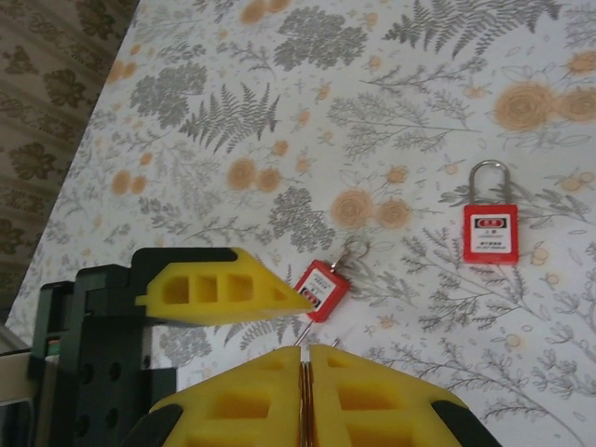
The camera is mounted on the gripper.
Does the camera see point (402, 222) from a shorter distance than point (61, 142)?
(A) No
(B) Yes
(B) Yes
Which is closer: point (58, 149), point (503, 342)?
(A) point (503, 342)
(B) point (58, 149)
(A) point (503, 342)
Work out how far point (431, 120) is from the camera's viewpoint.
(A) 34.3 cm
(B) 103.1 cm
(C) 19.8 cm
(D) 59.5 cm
(A) 34.3 cm
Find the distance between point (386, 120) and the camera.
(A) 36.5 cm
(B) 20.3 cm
(A) 36.5 cm
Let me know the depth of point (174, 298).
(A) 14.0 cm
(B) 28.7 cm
(A) 14.0 cm
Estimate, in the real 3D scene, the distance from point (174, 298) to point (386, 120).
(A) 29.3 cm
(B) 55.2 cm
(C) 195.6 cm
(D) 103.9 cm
(A) 29.3 cm
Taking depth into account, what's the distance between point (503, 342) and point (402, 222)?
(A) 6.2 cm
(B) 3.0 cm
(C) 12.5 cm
(C) 12.5 cm
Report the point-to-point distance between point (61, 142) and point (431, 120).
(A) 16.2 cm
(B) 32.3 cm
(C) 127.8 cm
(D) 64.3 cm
(D) 64.3 cm
